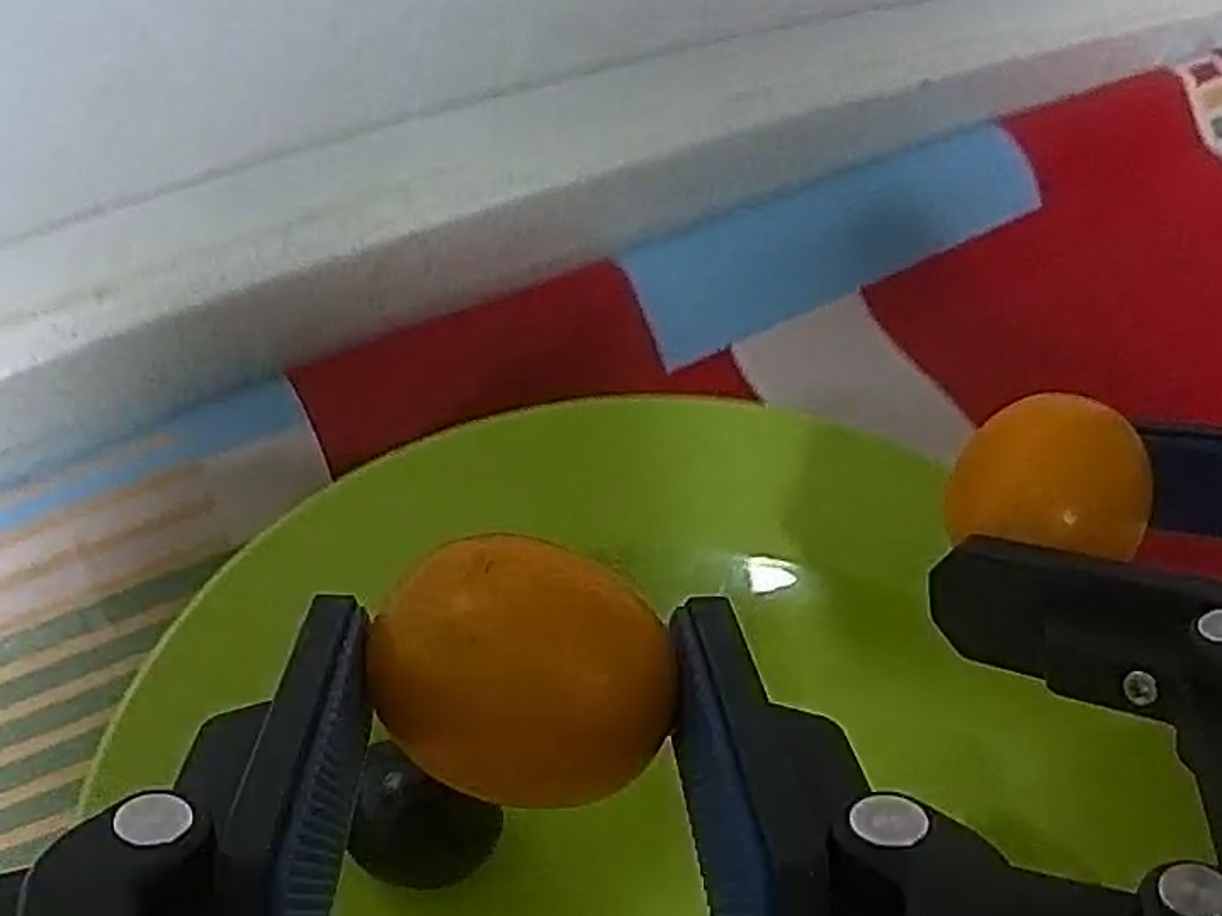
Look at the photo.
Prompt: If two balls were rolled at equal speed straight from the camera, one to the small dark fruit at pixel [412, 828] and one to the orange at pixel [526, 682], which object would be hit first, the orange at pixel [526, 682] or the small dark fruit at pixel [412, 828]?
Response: the orange

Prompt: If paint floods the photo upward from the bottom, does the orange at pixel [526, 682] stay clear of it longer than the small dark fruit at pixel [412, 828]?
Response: yes

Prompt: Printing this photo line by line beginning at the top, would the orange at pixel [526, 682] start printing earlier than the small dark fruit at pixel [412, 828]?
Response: yes

